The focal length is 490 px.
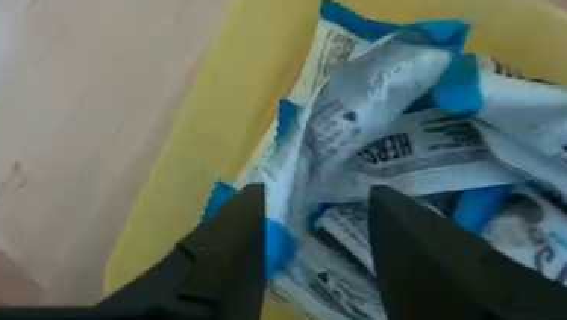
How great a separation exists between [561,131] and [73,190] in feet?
0.61

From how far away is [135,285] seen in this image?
6.5 cm

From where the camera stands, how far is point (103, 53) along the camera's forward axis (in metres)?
0.20

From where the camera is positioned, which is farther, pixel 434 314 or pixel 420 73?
pixel 420 73

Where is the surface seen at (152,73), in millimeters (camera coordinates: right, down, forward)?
(-55, -36, 202)

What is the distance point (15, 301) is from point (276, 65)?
157 millimetres

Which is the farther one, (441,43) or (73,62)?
(73,62)

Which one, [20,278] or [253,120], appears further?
[20,278]

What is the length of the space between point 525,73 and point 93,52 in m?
0.17

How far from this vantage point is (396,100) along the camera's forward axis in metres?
0.13

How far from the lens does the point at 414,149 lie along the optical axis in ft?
0.49

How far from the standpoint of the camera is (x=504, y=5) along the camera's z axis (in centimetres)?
17.6

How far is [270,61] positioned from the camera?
7.59 inches

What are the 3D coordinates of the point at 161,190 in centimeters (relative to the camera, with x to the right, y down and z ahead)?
(-5.1, 1.2, 20.5)

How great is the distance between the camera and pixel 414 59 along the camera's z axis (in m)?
0.12

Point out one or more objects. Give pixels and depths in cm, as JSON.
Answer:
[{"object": "blue-and-white candies", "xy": [498, 146], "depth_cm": 14.0}]

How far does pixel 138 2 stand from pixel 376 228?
0.15 metres

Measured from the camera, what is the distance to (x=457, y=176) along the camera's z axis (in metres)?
0.15
